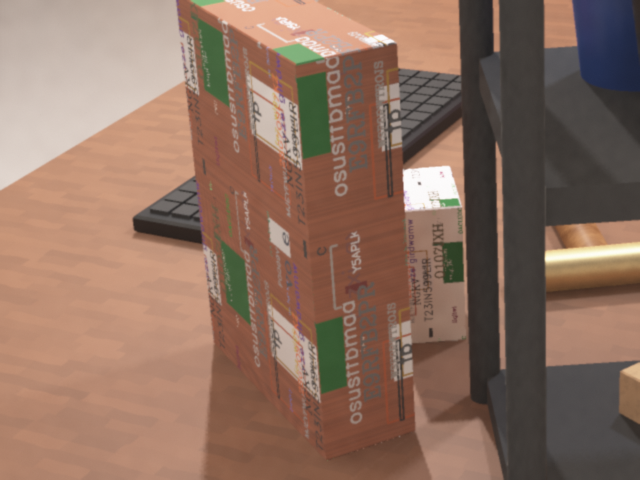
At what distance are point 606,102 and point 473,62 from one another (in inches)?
3.72

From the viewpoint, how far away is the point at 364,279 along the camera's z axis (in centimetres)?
80.1

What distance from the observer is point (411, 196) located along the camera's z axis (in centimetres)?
92.4

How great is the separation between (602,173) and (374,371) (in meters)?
0.226

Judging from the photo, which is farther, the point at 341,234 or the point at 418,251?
the point at 418,251

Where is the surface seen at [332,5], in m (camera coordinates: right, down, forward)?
(0.013, -0.247, 1.616)

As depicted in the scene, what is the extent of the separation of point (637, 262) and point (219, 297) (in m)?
0.270

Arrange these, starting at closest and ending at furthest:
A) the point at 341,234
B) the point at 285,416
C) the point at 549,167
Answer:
the point at 549,167
the point at 341,234
the point at 285,416

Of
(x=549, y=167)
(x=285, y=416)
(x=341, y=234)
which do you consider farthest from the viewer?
(x=285, y=416)

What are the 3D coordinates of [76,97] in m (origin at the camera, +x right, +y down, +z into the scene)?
(-0.523, -0.306, 3.297)

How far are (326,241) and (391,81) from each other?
0.088 meters

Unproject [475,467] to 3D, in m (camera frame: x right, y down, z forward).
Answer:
(0.083, 0.121, 0.818)

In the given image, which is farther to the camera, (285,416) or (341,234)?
(285,416)

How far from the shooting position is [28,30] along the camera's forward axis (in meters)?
3.774

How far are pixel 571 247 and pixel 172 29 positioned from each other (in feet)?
9.135

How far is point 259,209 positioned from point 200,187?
9.0cm

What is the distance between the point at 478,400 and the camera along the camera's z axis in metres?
0.875

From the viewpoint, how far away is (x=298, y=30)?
786 millimetres

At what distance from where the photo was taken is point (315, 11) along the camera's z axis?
814mm

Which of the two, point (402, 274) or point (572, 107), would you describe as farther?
point (402, 274)

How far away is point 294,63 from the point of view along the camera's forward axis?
0.739 meters

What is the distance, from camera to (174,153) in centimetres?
126.1

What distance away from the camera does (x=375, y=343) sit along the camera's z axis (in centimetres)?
81.9
